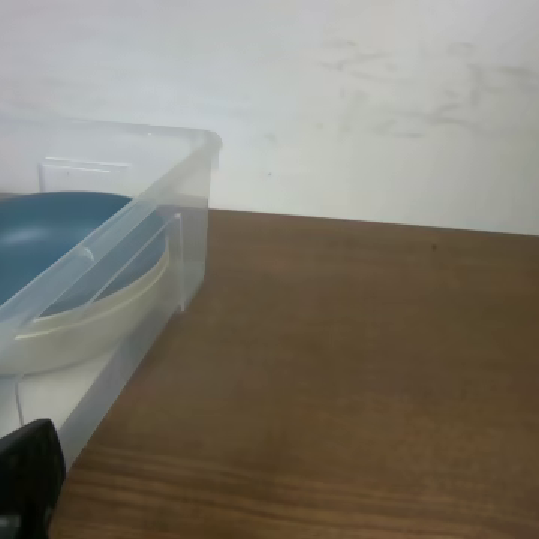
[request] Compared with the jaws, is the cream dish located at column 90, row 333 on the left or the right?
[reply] Pretty sure it's left.
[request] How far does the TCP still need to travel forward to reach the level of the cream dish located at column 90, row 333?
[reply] Close to 18 centimetres.
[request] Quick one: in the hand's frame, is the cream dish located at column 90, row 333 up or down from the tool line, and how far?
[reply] The gripper should go 9 centimetres down.
